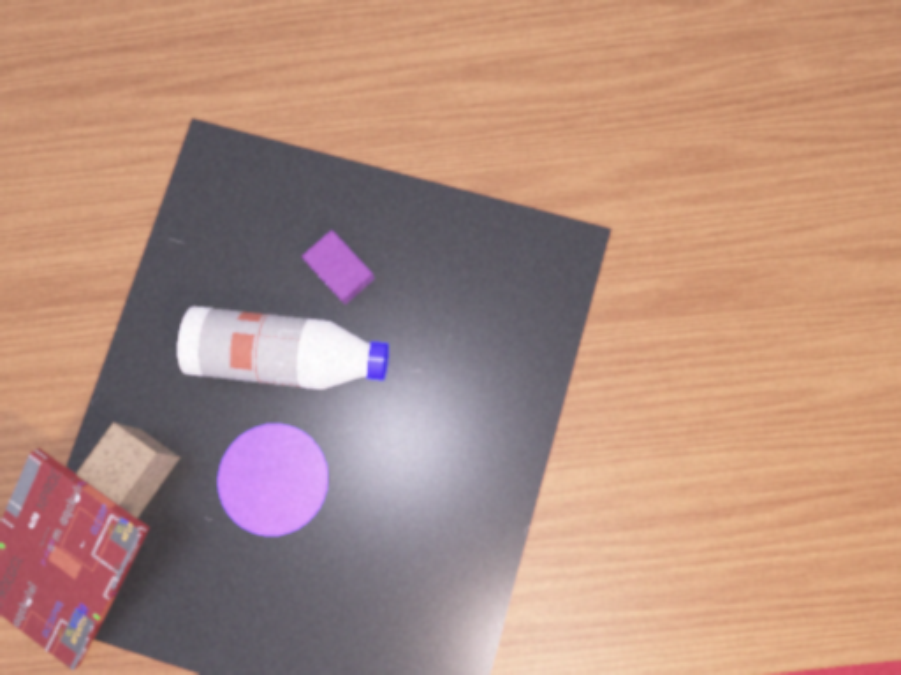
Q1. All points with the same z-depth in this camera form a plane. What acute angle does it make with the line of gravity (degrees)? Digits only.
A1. 79

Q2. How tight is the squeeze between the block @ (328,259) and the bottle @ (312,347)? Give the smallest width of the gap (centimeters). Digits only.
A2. 2

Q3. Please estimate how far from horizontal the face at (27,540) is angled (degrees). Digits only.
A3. 26

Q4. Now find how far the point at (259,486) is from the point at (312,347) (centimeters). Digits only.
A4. 13

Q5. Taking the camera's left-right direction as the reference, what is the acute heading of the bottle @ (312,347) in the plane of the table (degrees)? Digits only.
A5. 7

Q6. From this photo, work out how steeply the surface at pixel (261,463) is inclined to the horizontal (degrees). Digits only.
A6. 0

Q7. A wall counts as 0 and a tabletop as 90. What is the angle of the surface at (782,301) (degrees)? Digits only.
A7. 90

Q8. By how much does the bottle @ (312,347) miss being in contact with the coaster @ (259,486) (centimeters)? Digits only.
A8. 3

